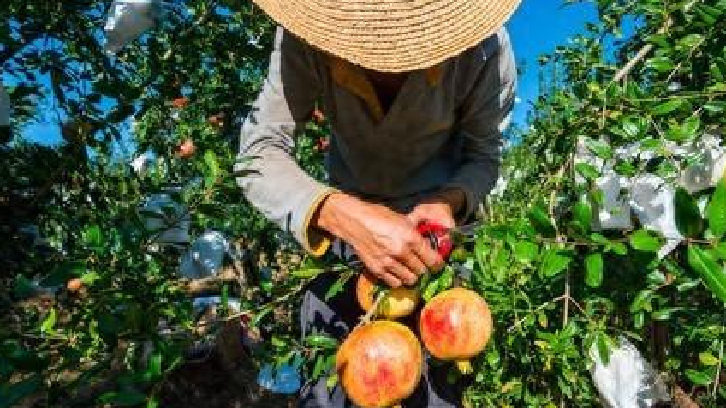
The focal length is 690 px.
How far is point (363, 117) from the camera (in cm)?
99.6
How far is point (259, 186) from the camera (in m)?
0.927
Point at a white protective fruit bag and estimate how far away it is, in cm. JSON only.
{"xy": [627, 388], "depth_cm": 105.2}
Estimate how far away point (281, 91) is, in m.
0.995
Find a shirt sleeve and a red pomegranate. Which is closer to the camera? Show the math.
Shirt sleeve: pixel (278, 144), depth: about 98.1 cm
Red pomegranate: pixel (379, 366), depth: about 75.0 cm
Depths: 75.0 < 98.1
Closer to the camera: red pomegranate
